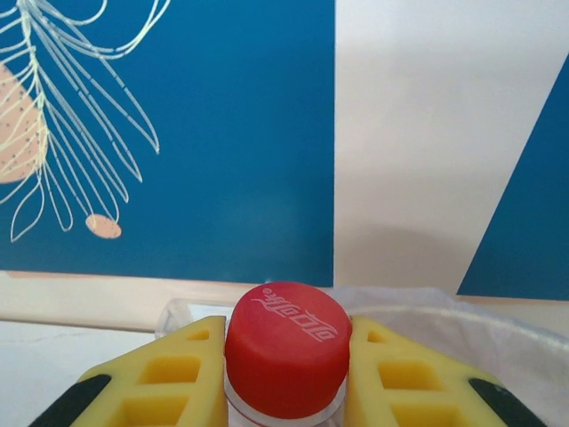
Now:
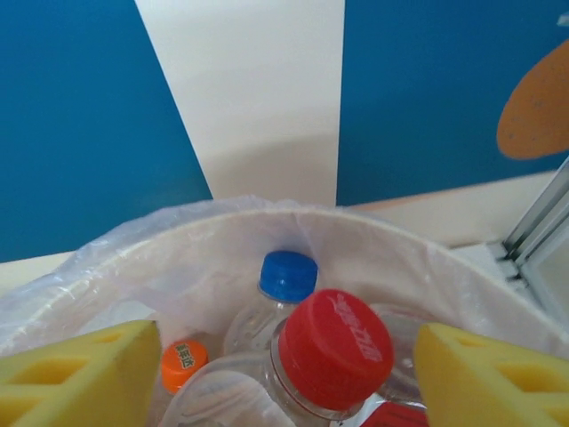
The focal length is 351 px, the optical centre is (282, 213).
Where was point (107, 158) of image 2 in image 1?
[250, 206]
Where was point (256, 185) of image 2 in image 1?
[381, 256]
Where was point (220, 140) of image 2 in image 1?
[363, 208]
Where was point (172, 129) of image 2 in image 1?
[321, 191]
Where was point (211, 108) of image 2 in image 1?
[367, 178]
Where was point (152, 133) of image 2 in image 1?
[301, 192]
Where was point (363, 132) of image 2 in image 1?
[516, 227]
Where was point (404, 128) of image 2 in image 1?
[566, 230]
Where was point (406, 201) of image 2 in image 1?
[539, 303]
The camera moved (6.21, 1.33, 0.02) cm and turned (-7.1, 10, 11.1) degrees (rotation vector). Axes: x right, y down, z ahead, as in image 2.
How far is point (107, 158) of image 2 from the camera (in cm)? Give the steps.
Match in image 1: (250, 206)
Lens distortion: small
Corrected for the turn = (250, 206) rotated by (7.1, -10, -11.1) degrees = (181, 174)
Disparity in x = 181 − 107 = 74 px
Pixels from centre = 181 − 282 = -101 px
Depth = (focal length × move right − pixels from centre × move ahead) / disparity = (351 × 6.21 − (-101) × 0.02) / 74 = (2179.71 − (-2.02)) / 74 = 2181.73 / 74 = 29.5 cm
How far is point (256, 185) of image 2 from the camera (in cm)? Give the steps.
Match in image 1: (381, 256)
Lens distortion: small
Corrected for the turn = (381, 256) rotated by (7.1, -10, -11.1) degrees = (319, 198)
Disparity in x = 319 − 256 = 63 px
Pixels from centre = 319 − 282 = 37 px
Depth = (focal length × move right − pixels from centre × move ahead) / disparity = (351 × 6.21 − 37 × 0.02) / 63 = (2179.71 − 0.74) / 63 = 2178.97 / 63 = 34.6 cm
